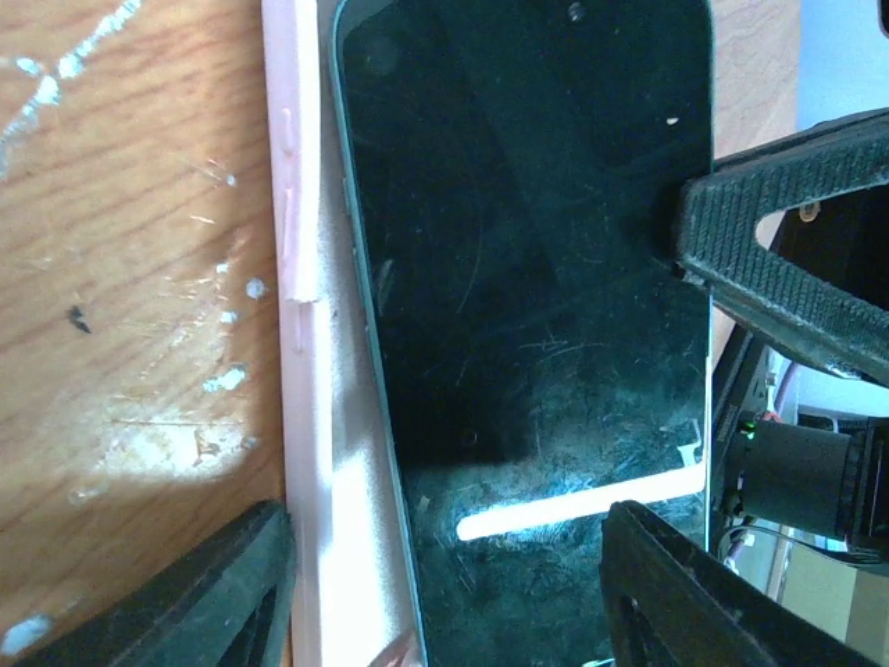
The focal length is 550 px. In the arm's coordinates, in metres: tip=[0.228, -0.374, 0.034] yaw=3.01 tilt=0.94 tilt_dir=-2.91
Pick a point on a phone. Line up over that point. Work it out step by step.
Phone: pixel (525, 138)
Spot straight below the gripper: (353, 497)
Gap right in the image ≈ 0.016 m
Gap up in the image ≈ 0.069 m
Image right, in the arm's axes = (cos(yaw), sin(yaw)) = (cos(3.01), sin(3.01)) = (-0.991, 0.131)
Image up, in the arm's axes = (-sin(yaw), cos(yaw)) = (-0.131, -0.991)
Move = gap right · image right + gap up · image up = 0.016 · (-0.991, 0.131) + 0.069 · (-0.131, -0.991) = (-0.025, -0.066) m
Goal = tip + move = (0.228, -0.374) + (-0.025, -0.066) = (0.203, -0.440) m
Distance to move = √((-0.025)² + (-0.066)²) = 0.071 m
Lined up before moving (within 0.02 m)? 0.071 ≥ 0.02, so no
